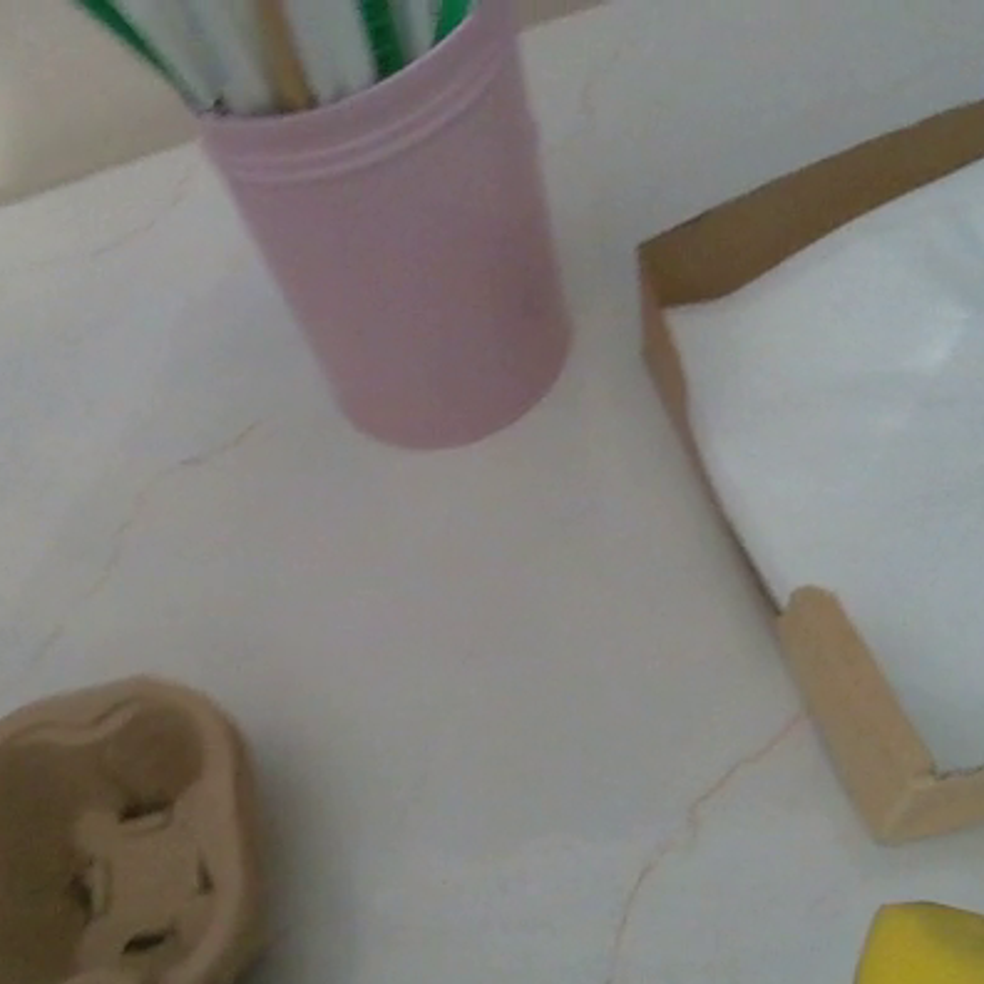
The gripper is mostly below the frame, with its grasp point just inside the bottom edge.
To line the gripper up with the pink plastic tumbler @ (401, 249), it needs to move 1 cm to the right.
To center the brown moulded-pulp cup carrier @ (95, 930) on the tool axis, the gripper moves 9 cm to the left and 18 cm down.
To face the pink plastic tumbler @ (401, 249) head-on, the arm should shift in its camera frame up.
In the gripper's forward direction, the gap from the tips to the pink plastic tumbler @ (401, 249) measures 26 cm.
